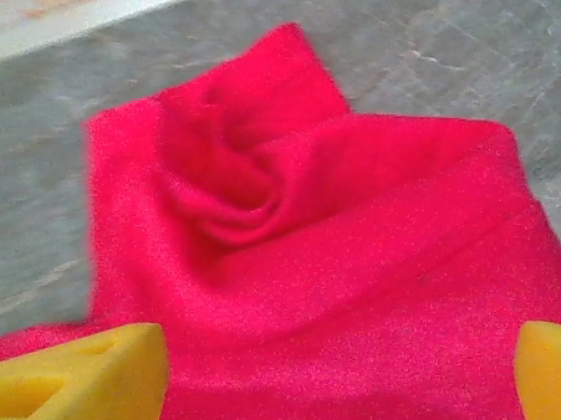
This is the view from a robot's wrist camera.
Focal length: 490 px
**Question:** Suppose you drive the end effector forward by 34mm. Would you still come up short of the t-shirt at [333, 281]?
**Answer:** yes

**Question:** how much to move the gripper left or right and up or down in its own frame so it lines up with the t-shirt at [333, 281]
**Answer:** left by 2mm / down by 52mm

